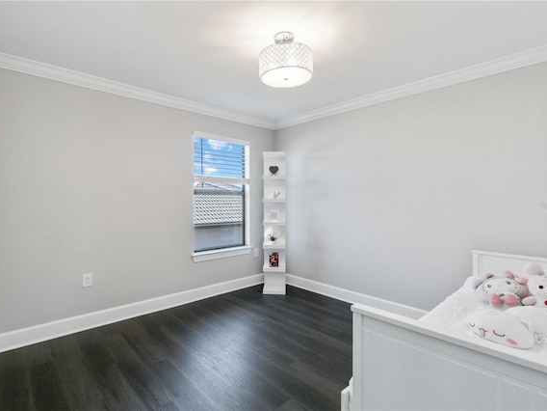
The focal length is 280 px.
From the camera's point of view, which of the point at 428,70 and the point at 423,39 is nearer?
the point at 423,39

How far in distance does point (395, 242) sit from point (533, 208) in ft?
3.78

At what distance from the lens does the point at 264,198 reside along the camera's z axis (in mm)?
3961

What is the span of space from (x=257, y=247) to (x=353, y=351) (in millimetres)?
2887

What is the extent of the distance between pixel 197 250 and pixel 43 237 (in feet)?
5.26

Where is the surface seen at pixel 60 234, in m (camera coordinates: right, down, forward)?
(-1.93, 0.27, 2.54)

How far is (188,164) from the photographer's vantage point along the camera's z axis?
3.43 metres

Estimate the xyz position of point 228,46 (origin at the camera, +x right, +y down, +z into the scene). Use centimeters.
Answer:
(-34, -120, 215)

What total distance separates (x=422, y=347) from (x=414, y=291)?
200 centimetres

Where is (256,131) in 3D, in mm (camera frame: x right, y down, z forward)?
(-248, -1074, 4147)

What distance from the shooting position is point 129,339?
8.26ft

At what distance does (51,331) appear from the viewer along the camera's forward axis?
8.14 ft

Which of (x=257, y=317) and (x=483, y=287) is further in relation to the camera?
(x=257, y=317)

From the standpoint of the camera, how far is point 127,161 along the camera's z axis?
2929 millimetres

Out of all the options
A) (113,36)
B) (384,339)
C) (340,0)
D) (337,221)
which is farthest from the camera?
(337,221)

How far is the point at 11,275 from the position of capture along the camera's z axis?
90.8 inches

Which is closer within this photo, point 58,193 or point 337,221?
point 58,193

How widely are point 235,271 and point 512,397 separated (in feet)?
10.6

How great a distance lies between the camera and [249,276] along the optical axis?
408 cm

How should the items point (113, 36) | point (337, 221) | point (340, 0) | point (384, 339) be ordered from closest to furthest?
point (384, 339) → point (340, 0) → point (113, 36) → point (337, 221)

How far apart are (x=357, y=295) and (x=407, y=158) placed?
1.66m

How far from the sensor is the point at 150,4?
5.56 feet

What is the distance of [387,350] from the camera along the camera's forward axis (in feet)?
4.17
